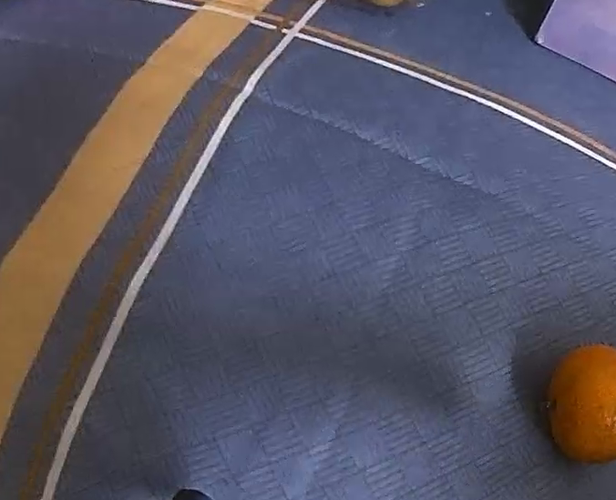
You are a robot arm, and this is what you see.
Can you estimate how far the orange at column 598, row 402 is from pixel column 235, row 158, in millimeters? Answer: 137 millimeters
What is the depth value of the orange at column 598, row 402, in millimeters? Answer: 131 millimeters
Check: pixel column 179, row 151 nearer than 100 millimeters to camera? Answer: no
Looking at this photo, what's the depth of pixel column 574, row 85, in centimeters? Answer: 23.7 centimeters
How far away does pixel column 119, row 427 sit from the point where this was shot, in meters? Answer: 0.141 meters
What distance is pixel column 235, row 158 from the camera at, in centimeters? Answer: 18.8 centimeters
